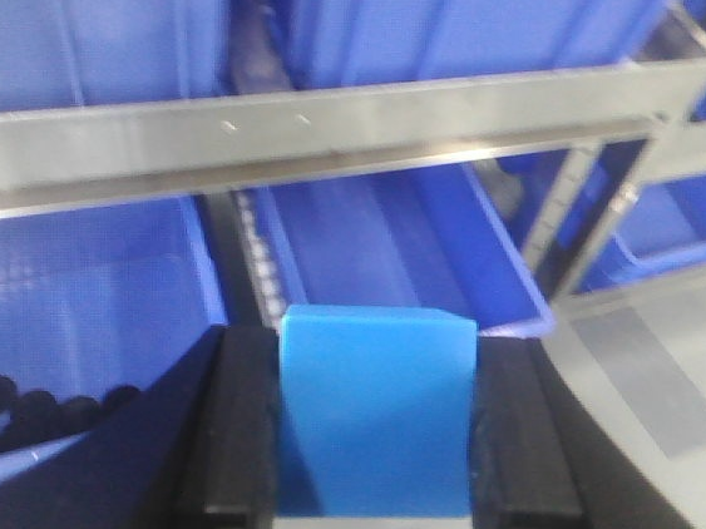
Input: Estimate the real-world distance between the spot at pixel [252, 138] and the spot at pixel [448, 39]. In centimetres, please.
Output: Around 17.9 cm
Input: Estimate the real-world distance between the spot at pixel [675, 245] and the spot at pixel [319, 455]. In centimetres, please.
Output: Around 138.0 cm
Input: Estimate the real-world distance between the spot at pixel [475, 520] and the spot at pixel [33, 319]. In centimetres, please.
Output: Around 92.0 cm
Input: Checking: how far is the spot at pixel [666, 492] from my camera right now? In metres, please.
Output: Around 0.997 m
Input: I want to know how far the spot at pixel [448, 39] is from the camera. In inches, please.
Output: Around 19.5 in
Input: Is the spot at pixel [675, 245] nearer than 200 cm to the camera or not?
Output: Yes
